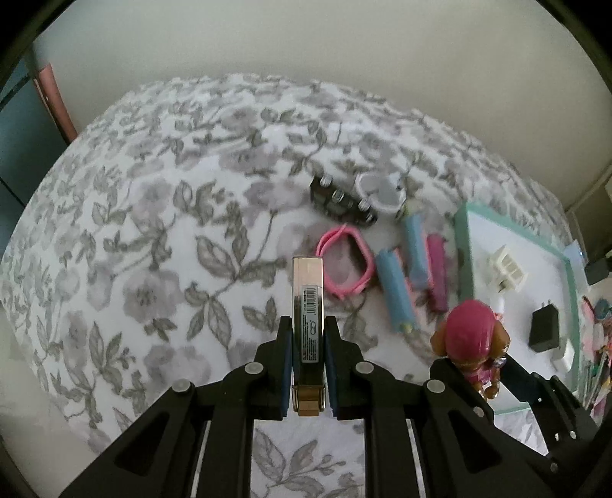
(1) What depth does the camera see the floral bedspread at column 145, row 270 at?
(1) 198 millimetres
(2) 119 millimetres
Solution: (1)
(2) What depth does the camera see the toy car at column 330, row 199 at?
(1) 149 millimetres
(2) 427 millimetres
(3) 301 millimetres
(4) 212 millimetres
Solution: (4)
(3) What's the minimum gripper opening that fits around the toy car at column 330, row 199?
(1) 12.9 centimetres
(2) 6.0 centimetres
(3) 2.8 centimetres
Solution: (3)
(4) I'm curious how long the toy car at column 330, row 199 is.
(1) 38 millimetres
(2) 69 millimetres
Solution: (2)
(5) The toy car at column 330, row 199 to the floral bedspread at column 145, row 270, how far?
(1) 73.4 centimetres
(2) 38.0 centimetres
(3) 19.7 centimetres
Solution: (3)
